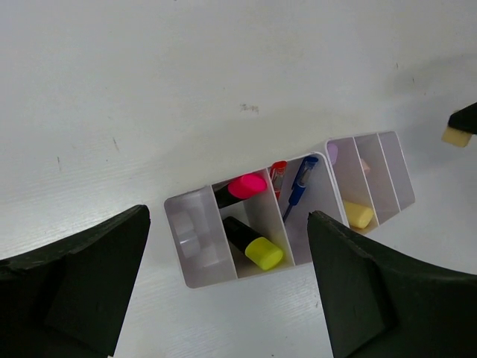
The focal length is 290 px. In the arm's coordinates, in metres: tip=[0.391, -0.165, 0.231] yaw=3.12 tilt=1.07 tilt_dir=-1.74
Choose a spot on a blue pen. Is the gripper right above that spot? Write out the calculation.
Blue pen: at (308, 163)
Spot straight below the gripper: (189, 223)
Gap right in the picture: about 0.096 m
Gap up in the picture: about 0.053 m
Picture right, in the arm's axes = (cos(yaw), sin(yaw)) = (cos(3.12), sin(3.12)) = (-1.000, 0.022)
Picture up, in the arm's axes = (-sin(yaw), cos(yaw)) = (-0.022, -1.000)
Move = gap right * picture right + gap up * picture up = 0.096 * (-1.000, 0.022) + 0.053 * (-0.022, -1.000) = (-0.097, -0.051) m
Goal = tip + move = (0.391, -0.165) + (-0.097, -0.051) = (0.294, -0.216) m
Distance to move = sqrt((-0.097)^2 + (-0.051)^2) = 0.110 m
Lined up (within 0.02 m)? 0.110 >= 0.02, so no
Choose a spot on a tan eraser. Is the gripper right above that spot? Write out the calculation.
Tan eraser: at (459, 138)
Spot straight below the gripper: (189, 223)
Gap right in the picture: about 0.244 m
Gap up in the picture: about 0.081 m
Picture right, in the arm's axes = (cos(yaw), sin(yaw)) = (cos(3.12), sin(3.12)) = (-1.000, 0.022)
Picture up, in the arm's axes = (-sin(yaw), cos(yaw)) = (-0.022, -1.000)
Move = gap right * picture right + gap up * picture up = 0.244 * (-1.000, 0.022) + 0.081 * (-0.022, -1.000) = (-0.246, -0.076) m
Goal = tip + move = (0.391, -0.165) + (-0.246, -0.076) = (0.145, -0.241) m
Distance to move = sqrt((-0.246)^2 + (-0.076)^2) = 0.257 m
Lined up (within 0.02 m)? 0.257 >= 0.02, so no
